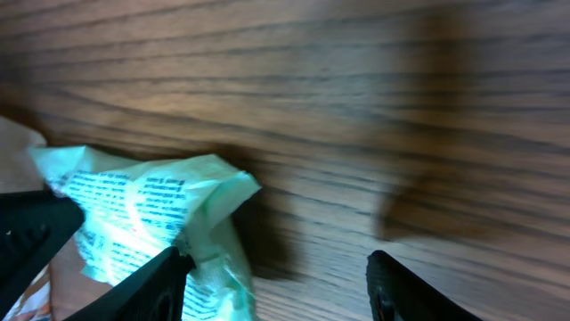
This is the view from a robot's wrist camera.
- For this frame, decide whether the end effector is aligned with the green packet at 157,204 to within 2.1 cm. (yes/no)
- No
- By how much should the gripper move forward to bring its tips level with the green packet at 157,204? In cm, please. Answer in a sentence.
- Counting only the direction the gripper points, the green packet at 157,204 is ahead of the jaw tips by 1.5 cm.
